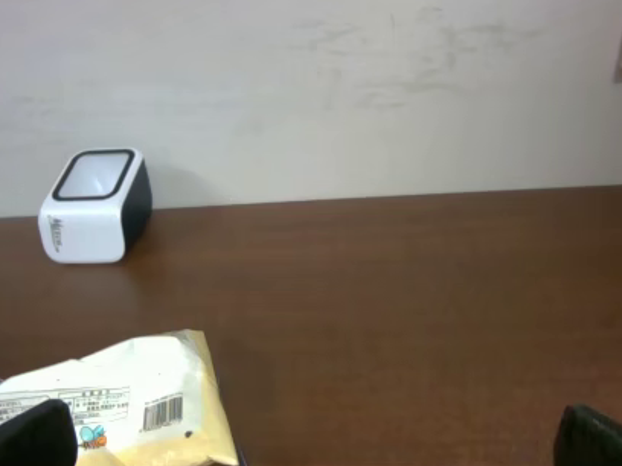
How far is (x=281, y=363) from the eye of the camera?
36.6 cm

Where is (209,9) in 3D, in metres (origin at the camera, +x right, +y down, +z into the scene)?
(-0.110, -0.242, 0.541)

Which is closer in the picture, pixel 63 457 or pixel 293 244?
pixel 63 457

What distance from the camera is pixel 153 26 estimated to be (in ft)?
1.80

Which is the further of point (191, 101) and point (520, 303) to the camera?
point (191, 101)

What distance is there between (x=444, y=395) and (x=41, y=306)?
1.191 ft

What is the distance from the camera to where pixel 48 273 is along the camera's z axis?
1.670 ft

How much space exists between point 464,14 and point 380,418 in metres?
0.44

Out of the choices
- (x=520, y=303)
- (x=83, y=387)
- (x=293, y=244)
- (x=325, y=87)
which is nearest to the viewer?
(x=83, y=387)

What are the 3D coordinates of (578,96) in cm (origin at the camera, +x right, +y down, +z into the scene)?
(31.3, -15.9, 57.7)

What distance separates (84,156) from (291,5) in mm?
289

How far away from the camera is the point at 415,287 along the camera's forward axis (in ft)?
1.46

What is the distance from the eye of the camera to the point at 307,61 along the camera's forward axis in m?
0.56

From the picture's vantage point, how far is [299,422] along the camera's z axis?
31.5 centimetres

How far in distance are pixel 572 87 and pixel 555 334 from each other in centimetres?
33.6

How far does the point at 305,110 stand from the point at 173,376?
391 millimetres

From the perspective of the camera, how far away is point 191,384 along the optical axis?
27.6 centimetres

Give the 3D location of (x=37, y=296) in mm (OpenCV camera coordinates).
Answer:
(-262, 61, 471)

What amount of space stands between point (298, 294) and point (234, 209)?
21.6 cm

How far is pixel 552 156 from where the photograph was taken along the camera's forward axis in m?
0.61

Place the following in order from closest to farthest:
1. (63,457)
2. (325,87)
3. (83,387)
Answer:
(63,457) → (83,387) → (325,87)

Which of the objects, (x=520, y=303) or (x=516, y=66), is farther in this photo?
(x=516, y=66)

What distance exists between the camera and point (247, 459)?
292 mm
